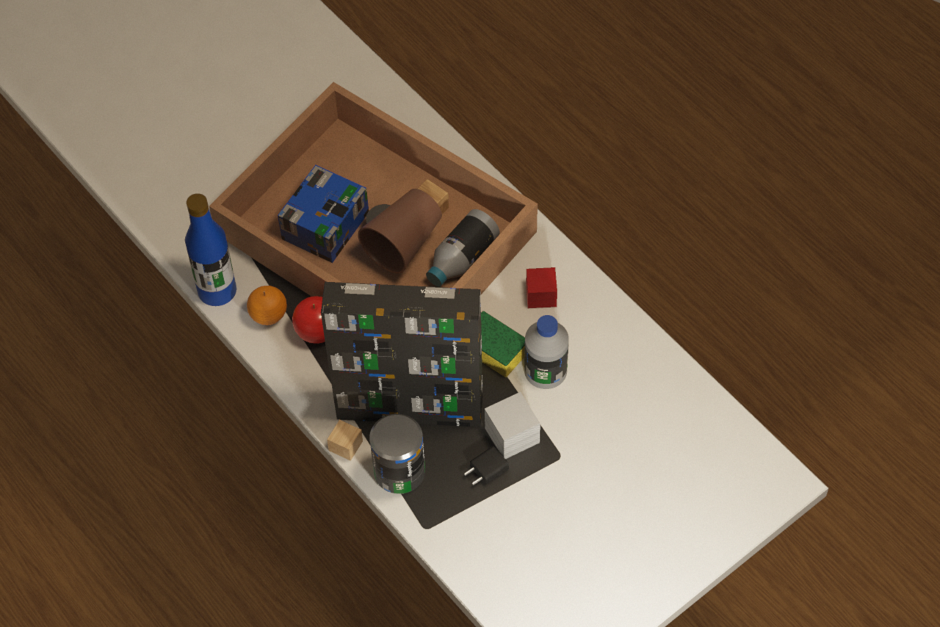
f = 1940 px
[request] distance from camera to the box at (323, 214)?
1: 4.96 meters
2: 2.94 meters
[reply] 2
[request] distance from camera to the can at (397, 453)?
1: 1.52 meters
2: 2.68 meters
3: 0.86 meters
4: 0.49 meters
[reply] 2
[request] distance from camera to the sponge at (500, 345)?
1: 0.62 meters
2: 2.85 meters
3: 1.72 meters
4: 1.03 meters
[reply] 2
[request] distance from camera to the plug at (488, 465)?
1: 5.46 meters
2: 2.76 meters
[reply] 2
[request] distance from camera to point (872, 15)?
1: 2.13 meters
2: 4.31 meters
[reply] 2
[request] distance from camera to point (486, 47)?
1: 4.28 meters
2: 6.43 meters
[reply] 1
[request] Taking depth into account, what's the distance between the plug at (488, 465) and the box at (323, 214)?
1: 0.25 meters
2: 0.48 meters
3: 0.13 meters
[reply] 2
